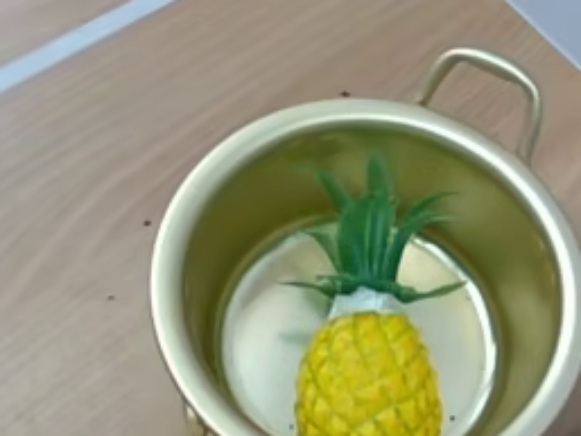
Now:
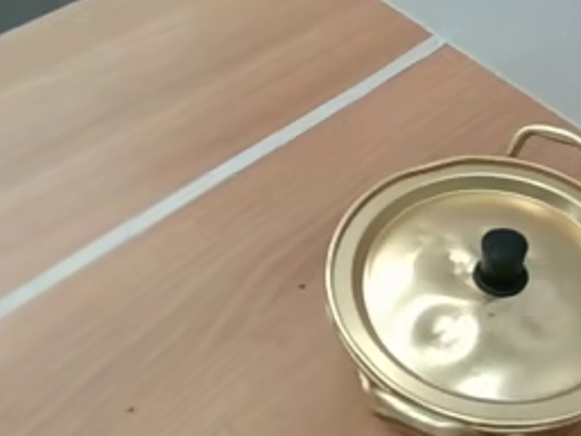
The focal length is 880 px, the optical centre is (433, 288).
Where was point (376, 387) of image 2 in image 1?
[198, 420]
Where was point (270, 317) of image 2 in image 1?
[95, 266]
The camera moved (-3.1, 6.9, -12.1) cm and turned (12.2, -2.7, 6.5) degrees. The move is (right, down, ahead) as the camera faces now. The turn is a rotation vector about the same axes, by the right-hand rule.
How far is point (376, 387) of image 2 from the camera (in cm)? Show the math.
Match in image 1: (198, 420)
Lens distortion: small
Corrected for the turn = (198, 420) rotated by (-12.2, 2.7, -6.5) degrees = (257, 643)
Parallax in y = 643 − 387 = 256 px
Pixels from centre = 643 − 288 = 355 px
Depth = (focal length × move down − pixels from centre × move ahead) ÷ parallax = (880 × 6.9 − 355 × (-12.1)) ÷ 256 = (6072 − (-4295.5)) ÷ 256 = 10367.5 ÷ 256 = 40.5 cm
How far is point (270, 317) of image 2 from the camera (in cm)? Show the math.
Match in image 1: (95, 266)
Lens distortion: small
Corrected for the turn = (95, 266) rotated by (-12.2, 2.7, -6.5) degrees = (145, 490)
Parallax in y = 490 − 317 = 173 px
Pixels from centre = 490 − 288 = 202 px
Depth = (focal length × move down − pixels from centre × move ahead) ÷ parallax = (880 × 6.9 − 202 × (-12.1)) ÷ 173 = (6072 − (-2444.2)) ÷ 173 = 8516.2 ÷ 173 = 49.2 cm
